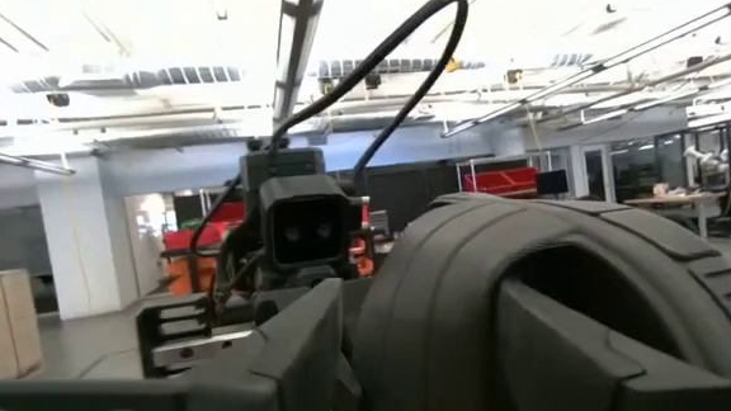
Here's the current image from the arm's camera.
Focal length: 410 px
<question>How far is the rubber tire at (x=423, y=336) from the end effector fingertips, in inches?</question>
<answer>0.7 inches.</answer>
